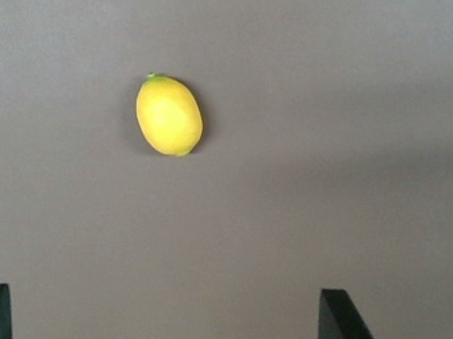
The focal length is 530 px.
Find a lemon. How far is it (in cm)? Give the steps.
Location: (169, 114)
Endpoints: (169, 77), (169, 154)
Span in the image = 154 - 77 = 77 px
Physical span ~ 8.0 cm
Depth = focal length * physical span / span in the image = 530 * 8.0 / 77 = 55.1 cm
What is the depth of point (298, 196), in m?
0.58
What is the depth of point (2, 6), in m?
0.56
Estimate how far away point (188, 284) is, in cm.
58.7
